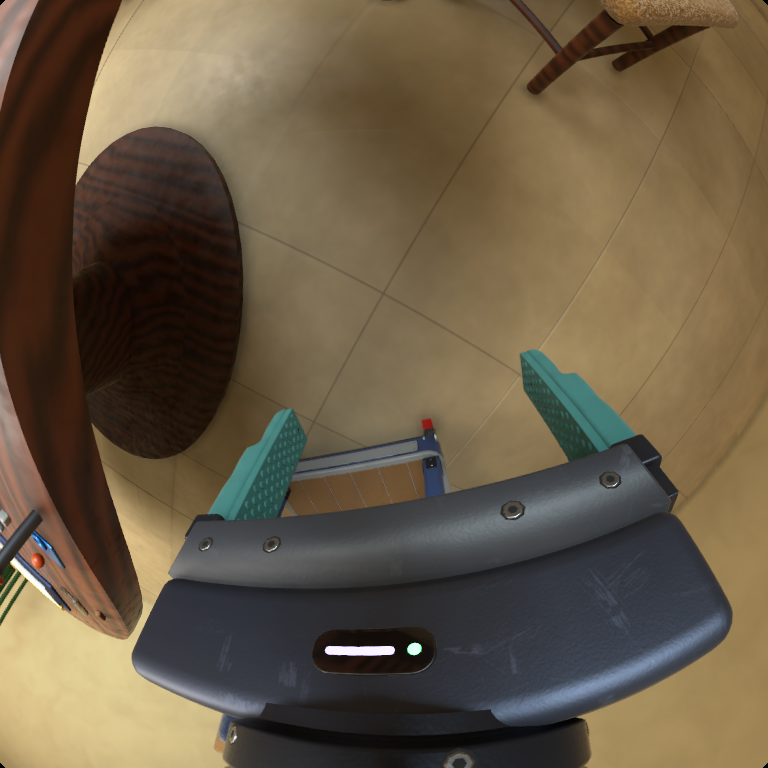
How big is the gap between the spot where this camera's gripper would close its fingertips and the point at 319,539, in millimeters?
98

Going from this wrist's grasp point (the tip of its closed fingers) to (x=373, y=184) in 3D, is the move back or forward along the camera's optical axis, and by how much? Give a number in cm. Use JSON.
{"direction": "forward", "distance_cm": 57.7}

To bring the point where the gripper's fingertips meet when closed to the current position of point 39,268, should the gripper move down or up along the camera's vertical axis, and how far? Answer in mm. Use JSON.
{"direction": "up", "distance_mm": 91}

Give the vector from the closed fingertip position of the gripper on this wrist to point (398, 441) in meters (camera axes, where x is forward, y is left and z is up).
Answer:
(0.843, -0.034, -0.171)

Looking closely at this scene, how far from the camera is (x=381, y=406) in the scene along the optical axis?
1020 mm

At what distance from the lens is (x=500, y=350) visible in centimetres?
91.5

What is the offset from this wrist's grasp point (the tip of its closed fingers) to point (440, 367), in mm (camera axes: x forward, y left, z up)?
(798, -156, 56)

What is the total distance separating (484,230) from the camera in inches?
30.18

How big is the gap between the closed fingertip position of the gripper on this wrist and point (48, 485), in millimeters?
333

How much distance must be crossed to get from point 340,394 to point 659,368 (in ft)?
3.812

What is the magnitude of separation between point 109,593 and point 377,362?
86.1 cm

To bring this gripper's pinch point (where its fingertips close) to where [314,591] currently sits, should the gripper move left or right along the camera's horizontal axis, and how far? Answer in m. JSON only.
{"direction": "left", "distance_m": 0.023}

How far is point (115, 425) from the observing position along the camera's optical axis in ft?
3.584

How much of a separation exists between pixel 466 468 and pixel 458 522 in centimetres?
113.5

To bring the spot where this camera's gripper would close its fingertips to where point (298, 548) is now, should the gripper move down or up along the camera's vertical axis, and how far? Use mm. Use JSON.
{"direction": "down", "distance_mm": 27}

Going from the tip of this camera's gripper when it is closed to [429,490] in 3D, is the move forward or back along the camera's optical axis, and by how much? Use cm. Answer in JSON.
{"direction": "forward", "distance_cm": 62.8}

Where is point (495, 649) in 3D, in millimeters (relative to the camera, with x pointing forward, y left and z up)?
(32, -15, -36)

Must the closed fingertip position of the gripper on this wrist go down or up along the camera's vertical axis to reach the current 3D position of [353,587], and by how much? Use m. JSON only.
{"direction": "down", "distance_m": 0.029}

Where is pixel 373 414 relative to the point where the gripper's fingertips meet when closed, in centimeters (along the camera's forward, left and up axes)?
(88.2, 4.4, -9.0)

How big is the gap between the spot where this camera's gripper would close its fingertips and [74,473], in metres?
0.332
